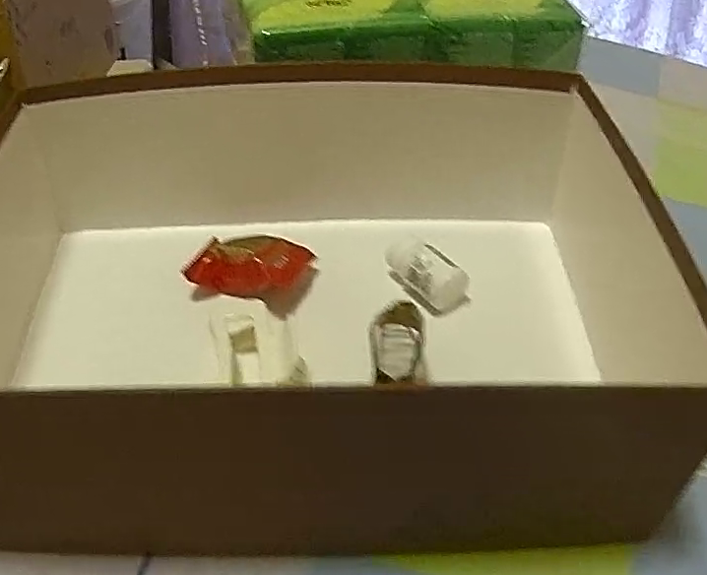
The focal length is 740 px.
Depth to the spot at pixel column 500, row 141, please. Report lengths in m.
0.453 m

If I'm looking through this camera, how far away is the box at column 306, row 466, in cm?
26.5 cm

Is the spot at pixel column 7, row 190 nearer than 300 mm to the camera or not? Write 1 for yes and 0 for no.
0

